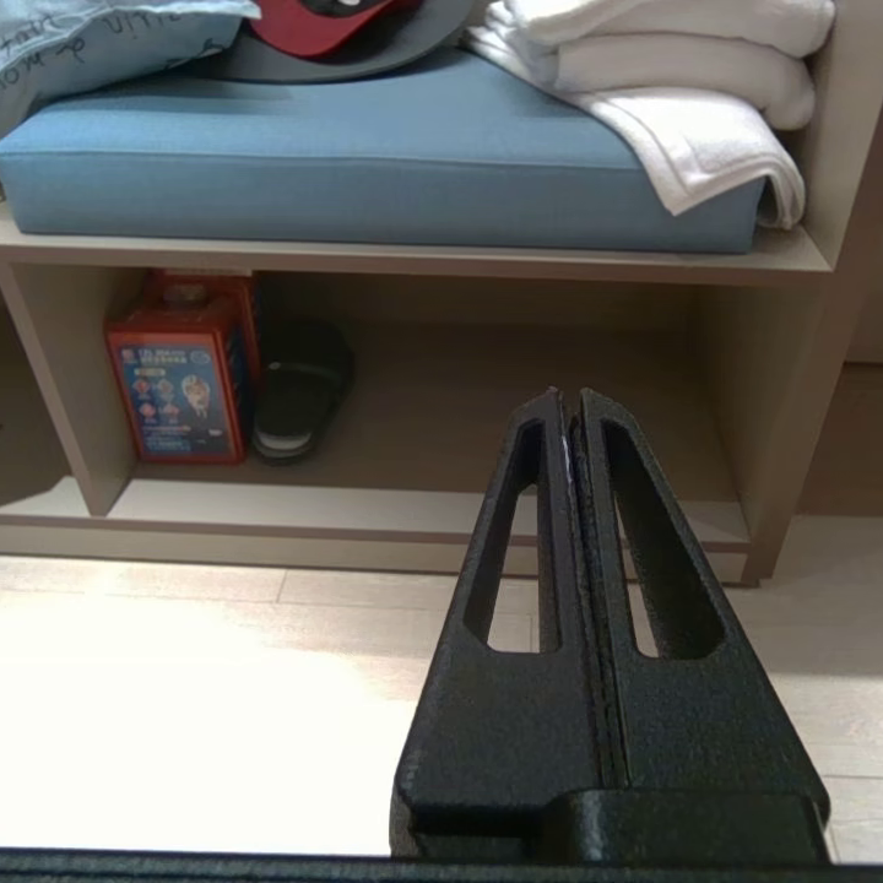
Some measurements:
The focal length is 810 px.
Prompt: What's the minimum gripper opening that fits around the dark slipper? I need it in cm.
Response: 10.6 cm.

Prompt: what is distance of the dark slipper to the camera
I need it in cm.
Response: 110.1 cm.

